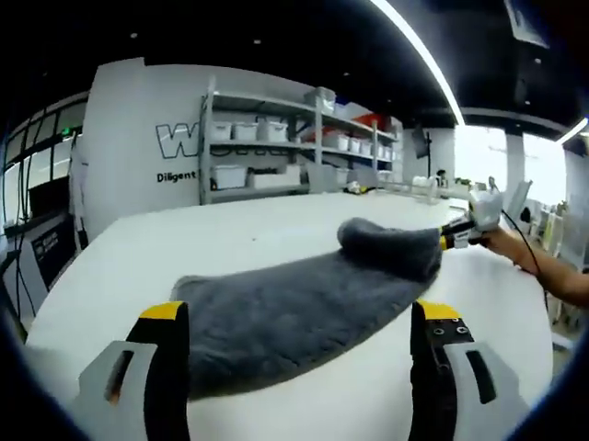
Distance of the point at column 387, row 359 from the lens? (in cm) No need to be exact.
about 12 cm

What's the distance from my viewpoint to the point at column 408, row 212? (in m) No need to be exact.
about 0.74 m

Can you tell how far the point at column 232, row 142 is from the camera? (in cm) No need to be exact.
about 196 cm

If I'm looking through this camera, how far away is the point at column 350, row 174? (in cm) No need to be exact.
about 328 cm

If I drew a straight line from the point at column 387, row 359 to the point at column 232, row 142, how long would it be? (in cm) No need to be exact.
about 223 cm

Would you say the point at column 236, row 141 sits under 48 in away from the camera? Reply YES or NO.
NO

